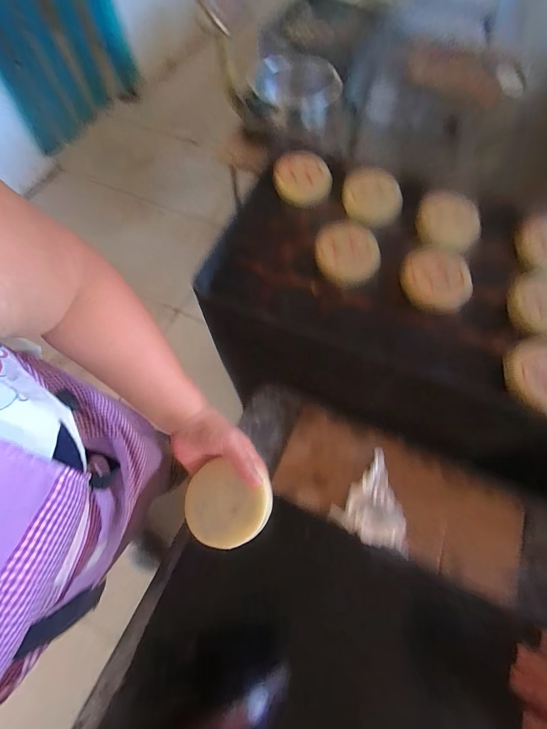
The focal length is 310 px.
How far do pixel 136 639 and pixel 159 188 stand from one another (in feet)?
6.857

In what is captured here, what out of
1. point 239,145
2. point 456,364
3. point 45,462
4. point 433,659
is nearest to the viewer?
point 45,462

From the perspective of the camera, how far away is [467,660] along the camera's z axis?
1.725ft

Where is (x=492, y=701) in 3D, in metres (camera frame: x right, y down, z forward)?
(0.346, 0.530, 0.481)

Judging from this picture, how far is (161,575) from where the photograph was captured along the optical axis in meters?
0.508

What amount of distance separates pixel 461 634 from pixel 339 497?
0.338m

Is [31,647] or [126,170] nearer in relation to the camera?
[31,647]

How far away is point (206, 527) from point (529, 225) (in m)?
0.657

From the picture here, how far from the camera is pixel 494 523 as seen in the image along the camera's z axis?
51.7cm

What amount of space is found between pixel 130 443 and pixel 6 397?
371mm

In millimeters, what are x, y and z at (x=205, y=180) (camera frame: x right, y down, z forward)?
(-425, -1142, 1895)

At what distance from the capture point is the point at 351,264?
1.644 feet

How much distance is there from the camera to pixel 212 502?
357 millimetres

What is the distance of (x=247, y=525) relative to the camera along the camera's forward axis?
338mm

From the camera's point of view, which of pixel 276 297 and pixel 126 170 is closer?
pixel 276 297

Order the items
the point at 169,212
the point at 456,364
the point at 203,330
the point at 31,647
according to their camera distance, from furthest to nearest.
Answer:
the point at 169,212
the point at 203,330
the point at 456,364
the point at 31,647

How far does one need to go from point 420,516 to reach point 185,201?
197.0 cm

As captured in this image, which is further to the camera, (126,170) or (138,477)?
(126,170)

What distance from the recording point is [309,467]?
22.75 inches

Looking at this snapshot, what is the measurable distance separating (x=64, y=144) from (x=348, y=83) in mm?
1720

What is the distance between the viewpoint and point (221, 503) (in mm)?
354

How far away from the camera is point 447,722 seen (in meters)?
0.483

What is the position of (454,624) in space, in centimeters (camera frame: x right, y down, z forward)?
(33.5, 48.1, 56.5)
